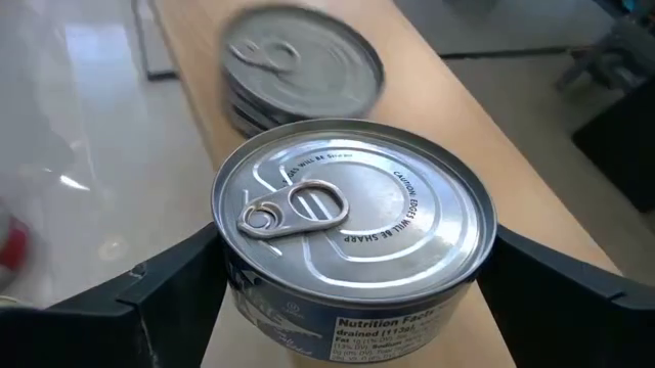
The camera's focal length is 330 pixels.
> Does the point at (120, 195) appear closer to the camera than the point at (285, 310) in this picture?
no
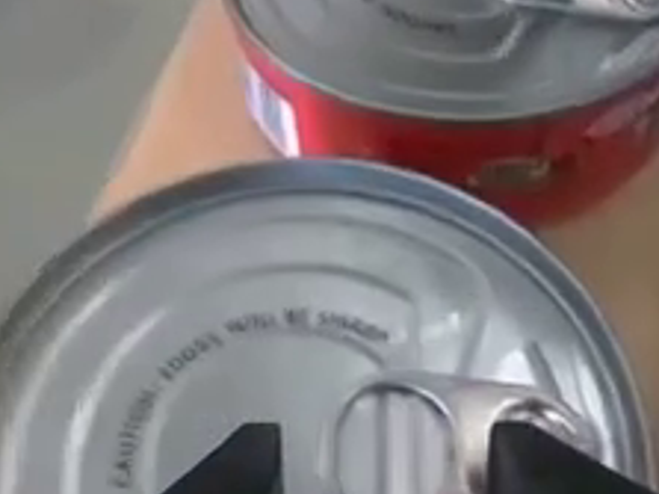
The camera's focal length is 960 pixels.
> Does the point at (54, 486) appear closer to the camera than the point at (456, 42) in this picture?
yes
